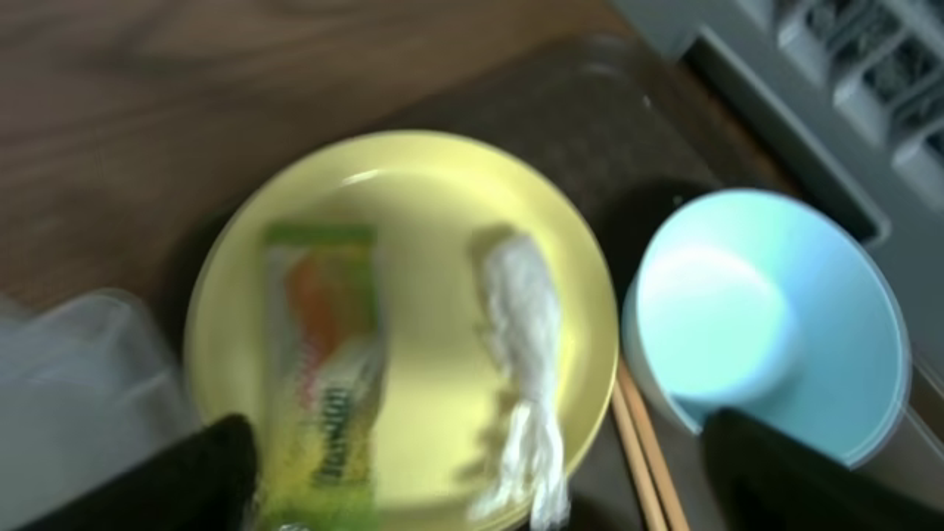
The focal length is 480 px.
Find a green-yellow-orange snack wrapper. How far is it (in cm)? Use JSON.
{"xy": [326, 338], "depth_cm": 21.0}
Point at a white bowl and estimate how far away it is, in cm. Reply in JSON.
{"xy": [764, 334], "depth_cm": 24.3}
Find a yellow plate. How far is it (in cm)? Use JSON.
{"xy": [434, 185], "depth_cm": 24.2}
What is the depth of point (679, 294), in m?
0.244
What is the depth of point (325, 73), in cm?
26.7
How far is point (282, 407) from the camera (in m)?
0.195
